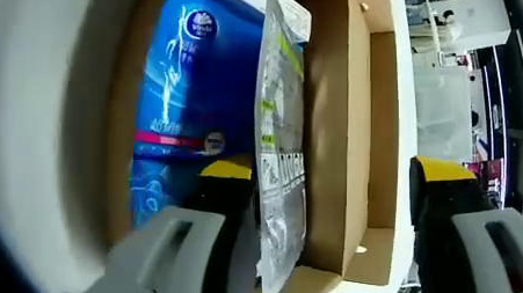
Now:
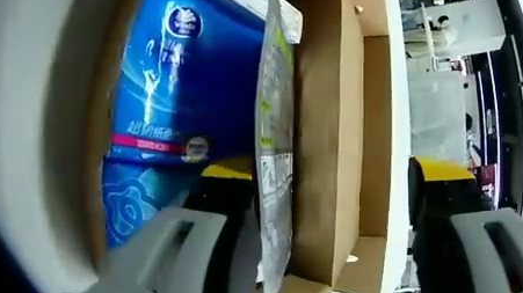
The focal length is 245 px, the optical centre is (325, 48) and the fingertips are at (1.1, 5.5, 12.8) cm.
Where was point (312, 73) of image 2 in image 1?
[324, 70]
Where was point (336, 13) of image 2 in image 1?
[344, 11]
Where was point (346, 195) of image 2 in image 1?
[354, 189]
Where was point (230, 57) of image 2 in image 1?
[243, 56]
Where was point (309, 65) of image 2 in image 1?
[320, 62]
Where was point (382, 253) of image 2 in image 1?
[390, 244]
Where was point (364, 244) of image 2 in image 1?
[373, 236]
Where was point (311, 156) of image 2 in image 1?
[322, 152]
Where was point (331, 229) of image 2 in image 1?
[341, 221]
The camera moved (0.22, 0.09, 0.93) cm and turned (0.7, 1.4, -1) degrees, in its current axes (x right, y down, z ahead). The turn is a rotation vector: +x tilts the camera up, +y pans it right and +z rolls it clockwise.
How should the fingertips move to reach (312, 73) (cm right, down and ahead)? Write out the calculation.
Match in image 1: (324, 70)
Lens distortion: small
With the camera's turn undone = (324, 70) rotated by (-0.7, -1.4, 1) degrees = (318, 73)
Disparity in x = 318 - 312 = 6 px, too small to triangulate
Depth ~ 21.4 cm
Right of the camera = (x - centre x) * depth / focal length = (312 - 325) * 21.4 / 245 = -1.1 cm
Down from the camera = (y - centre y) * depth / focal length = (73 - 48) * 21.4 / 245 = 2.2 cm
Offset = (right, down, depth) - fingertips = (-1.1, 2.2, 21.4) - (1.1, 5.5, 12.8) = (-2.2, -3.3, 8.6) cm
Would closing now pinch that exact spot? no
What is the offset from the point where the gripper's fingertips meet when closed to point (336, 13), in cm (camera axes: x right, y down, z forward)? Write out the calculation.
Match in image 1: (344, 11)
Lens distortion: small
With the camera's turn undone = (344, 11) rotated by (-0.7, -1.4, 1) degrees = (339, 14)
Disparity in x = 339 - 336 = 3 px, too small to triangulate
Depth ~ 23.0 cm
Right of the camera = (x - centre x) * depth / focal length = (336 - 325) * 23.0 / 245 = 1.0 cm
Down from the camera = (y - centre y) * depth / focal length = (13 - 48) * 23.0 / 245 = -3.3 cm
Offset = (right, down, depth) - fingertips = (1.0, -3.3, 23.0) - (1.1, 5.5, 12.8) = (-0.1, -8.8, 10.2) cm
Would closing now pinch that exact spot? no
